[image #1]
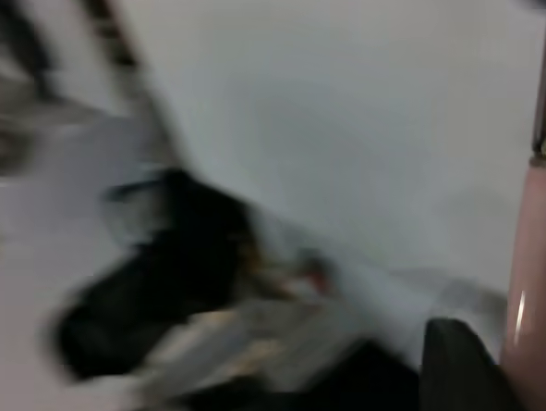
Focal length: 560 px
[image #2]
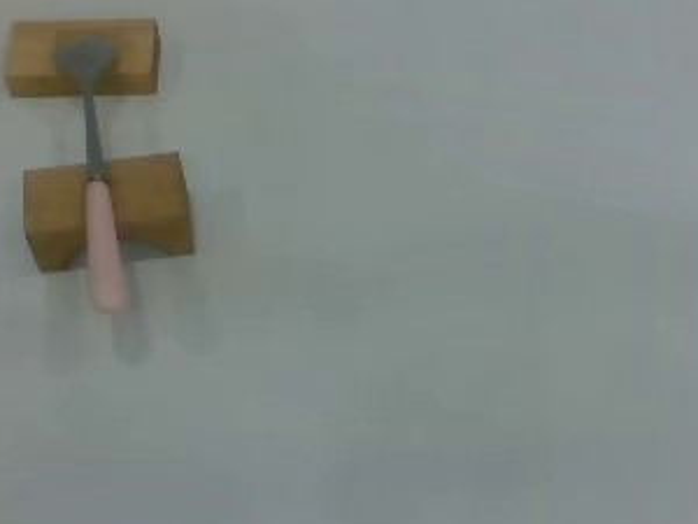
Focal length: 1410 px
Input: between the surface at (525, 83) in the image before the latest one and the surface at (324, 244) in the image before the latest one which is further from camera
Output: surface at (324, 244) in the image before the latest one
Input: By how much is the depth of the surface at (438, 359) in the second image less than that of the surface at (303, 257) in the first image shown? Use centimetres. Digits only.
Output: 10.1
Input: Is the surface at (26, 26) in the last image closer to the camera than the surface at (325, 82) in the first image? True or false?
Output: false
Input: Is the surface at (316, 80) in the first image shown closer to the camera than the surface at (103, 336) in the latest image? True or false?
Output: true
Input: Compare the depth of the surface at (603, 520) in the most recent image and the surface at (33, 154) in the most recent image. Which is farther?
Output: surface at (33, 154) in the most recent image
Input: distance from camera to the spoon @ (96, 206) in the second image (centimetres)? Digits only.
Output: 52.1
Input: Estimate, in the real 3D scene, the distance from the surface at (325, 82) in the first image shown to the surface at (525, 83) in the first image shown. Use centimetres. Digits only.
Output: 16.8
